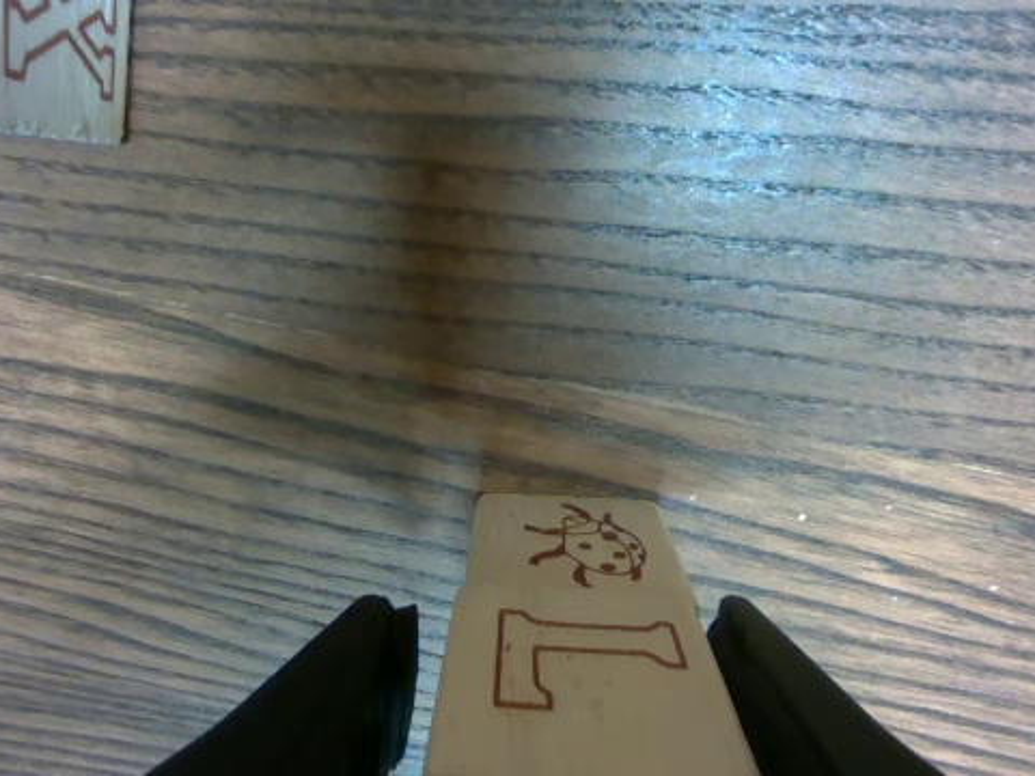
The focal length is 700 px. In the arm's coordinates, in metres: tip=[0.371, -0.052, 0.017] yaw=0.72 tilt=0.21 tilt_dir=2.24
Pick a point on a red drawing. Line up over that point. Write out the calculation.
Red drawing: pixel (531, 636)
Spot straight below the gripper: (531, 556)
Offset right in the image ≈ 0.000 m
Offset up in the image ≈ 0.012 m, ignoring height (the point only appears below the landing spot because of the viewpoint)
Image right, in the arm's axes = (cos(yaw), sin(yaw)) = (cos(0.72), sin(0.72)) = (0.752, 0.659)
Image up, in the arm's axes = (-sin(yaw), cos(yaw)) = (-0.659, 0.752)
Move = offset right × image right + offset up × image up = 0.000 × (0.752, 0.659) + 0.012 × (-0.659, 0.752) = (-0.008, 0.009) m
Target = tip + move = (0.371, -0.052) + (-0.008, 0.009) = (0.363, -0.043) m
Distance to move = √((-0.008)² + 0.009²) = 0.012 m
Already lined up (within 0.02 m)? 0.012 < 0.02, so yes
